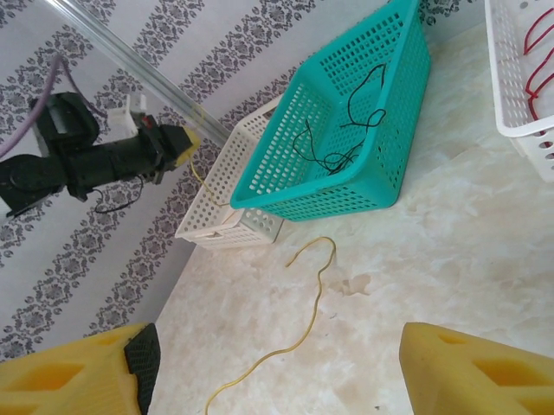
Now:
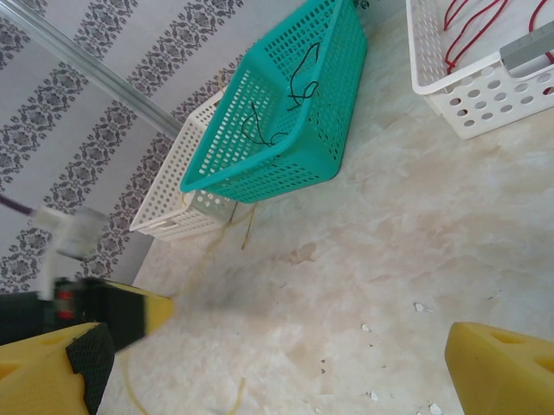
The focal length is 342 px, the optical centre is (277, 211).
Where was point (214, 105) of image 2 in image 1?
[263, 115]
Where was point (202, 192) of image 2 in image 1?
[251, 208]
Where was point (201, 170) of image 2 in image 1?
[251, 186]
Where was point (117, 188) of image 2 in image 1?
[163, 192]
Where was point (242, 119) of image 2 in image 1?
[294, 134]
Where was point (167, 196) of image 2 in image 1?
[212, 204]
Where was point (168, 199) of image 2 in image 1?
[212, 207]
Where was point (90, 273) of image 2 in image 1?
[134, 274]
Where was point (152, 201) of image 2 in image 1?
[198, 209]
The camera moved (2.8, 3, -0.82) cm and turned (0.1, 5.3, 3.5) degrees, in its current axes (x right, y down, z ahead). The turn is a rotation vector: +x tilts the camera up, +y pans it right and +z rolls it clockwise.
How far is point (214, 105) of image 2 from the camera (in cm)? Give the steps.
Same point in image 1: (263, 115)
Lens distortion: small
Without the rotation = (263, 115) rotated by (-0.1, -5.3, -3.5) degrees = (225, 117)
Disparity in y = 117 - 105 = 12 px
Pixels from centre = 117 - 211 = -94 px
Depth = (focal length · move down - pixels from centre · move ahead) / disparity = (342 · 3 - (-94) · (-0.82)) / 12 = (1026 - 77.08) / 12 = 948.92 / 12 = 79.1 cm
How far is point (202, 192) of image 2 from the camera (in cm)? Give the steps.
Same point in image 1: (251, 208)
Lens distortion: small
Without the rotation = (251, 208) rotated by (-0.1, -5.3, -3.5) degrees = (219, 211)
Disparity in y = 211 - 192 = 19 px
Pixels from centre = 211 - 211 = 0 px
Depth = (focal length · move down - pixels from centre · move ahead) / disparity = (342 · 3 - 0 · (-0.82)) / 19 = (1026 - 0) / 19 = 1026 / 19 = 54.0 cm
